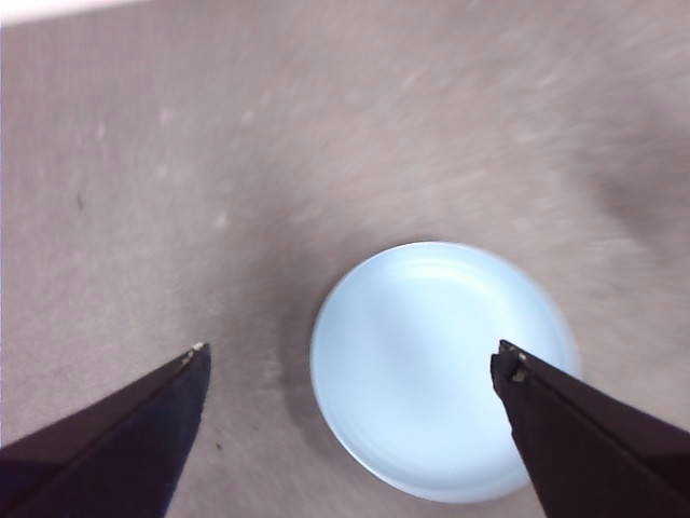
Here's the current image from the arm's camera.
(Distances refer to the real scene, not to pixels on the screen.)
### Between pixel [127, 150] and pixel [620, 177], what's the distance?
It's about 48.8 centimetres.

### Between pixel [124, 325] and pixel [261, 172], what's the distance?
It's about 18.6 centimetres.

### Between pixel [499, 212] and pixel [474, 285], what's the distance?
It's about 8.9 centimetres.

### From this vantage point, how far off is pixel [261, 172]?
Close to 47.8 centimetres.

### How far is pixel [529, 335] from where the picture was taken?
39.9 centimetres or so.

### Could you estimate how far pixel [124, 325] is from the camera?
40.0 centimetres, roughly.

### I want to know how far pixel [474, 285] is from the camera.
Maybe 41.8 centimetres.

